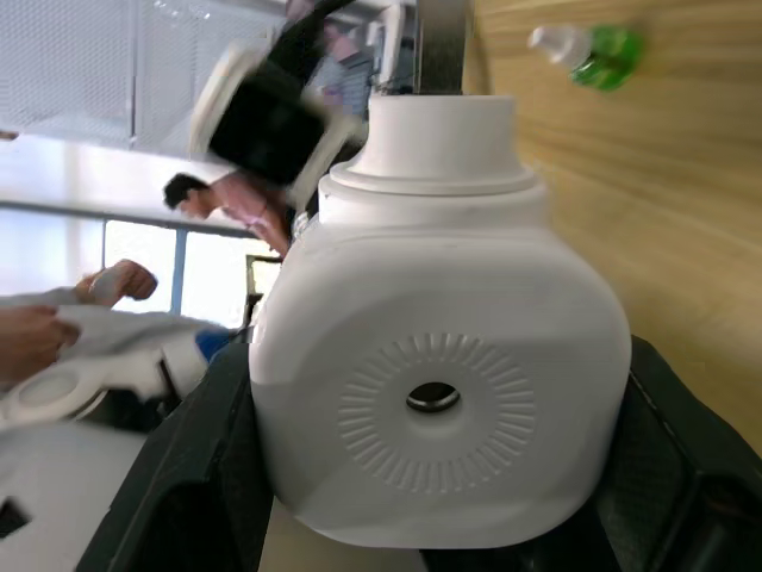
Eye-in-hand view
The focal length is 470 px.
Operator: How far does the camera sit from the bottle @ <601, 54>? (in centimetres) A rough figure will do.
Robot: Its depth is about 34 centimetres.
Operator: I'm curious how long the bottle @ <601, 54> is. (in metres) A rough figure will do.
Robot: I make the bottle @ <601, 54> about 0.07 metres.
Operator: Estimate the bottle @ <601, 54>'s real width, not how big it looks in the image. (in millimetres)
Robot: The bottle @ <601, 54>: about 39 millimetres.
